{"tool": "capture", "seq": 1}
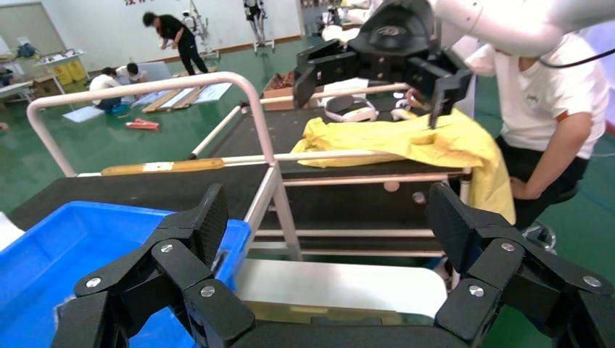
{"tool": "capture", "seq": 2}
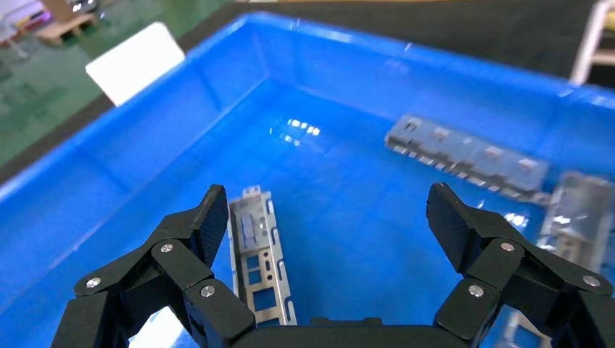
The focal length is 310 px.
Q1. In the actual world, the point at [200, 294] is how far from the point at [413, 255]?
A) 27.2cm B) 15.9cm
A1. B

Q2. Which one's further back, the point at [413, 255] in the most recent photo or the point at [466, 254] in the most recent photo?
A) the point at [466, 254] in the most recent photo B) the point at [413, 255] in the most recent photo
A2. B

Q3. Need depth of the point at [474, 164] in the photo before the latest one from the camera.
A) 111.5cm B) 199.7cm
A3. A

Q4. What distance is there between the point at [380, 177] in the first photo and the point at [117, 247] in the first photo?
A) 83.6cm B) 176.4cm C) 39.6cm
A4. A

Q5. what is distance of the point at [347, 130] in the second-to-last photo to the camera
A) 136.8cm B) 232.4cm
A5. A

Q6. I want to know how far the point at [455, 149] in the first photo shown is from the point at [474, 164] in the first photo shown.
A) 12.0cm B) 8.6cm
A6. B

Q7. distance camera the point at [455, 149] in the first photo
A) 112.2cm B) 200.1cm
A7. A

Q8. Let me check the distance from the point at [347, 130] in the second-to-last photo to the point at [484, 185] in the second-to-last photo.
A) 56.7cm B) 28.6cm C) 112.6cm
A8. A

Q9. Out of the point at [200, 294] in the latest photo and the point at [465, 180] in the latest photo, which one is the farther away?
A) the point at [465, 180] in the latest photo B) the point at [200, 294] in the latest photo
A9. A

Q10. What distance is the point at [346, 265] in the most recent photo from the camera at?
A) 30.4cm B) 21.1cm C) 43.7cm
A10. B

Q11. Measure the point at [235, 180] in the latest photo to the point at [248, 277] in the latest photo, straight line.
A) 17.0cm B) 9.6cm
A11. B

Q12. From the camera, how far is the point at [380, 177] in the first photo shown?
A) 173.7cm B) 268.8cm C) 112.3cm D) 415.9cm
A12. C

